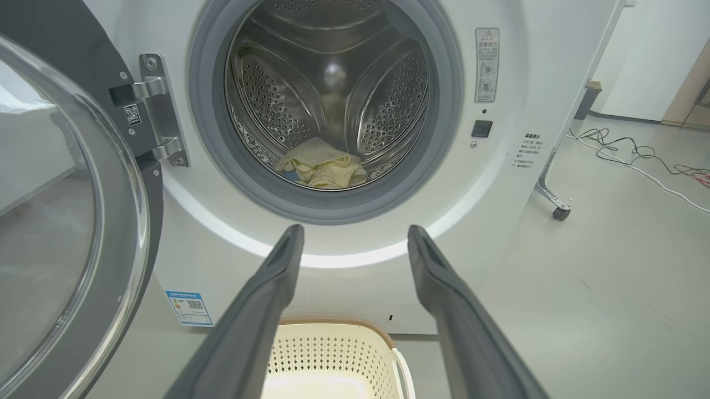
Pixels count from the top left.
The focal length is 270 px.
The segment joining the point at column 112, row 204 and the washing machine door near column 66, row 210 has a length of 3 centimetres.
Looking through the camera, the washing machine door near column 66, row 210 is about 21 centimetres away.
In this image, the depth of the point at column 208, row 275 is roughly 45 centimetres.
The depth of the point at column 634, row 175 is 146 centimetres.
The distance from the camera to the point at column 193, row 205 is 39 centimetres.
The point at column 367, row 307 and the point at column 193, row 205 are 34 centimetres apart.
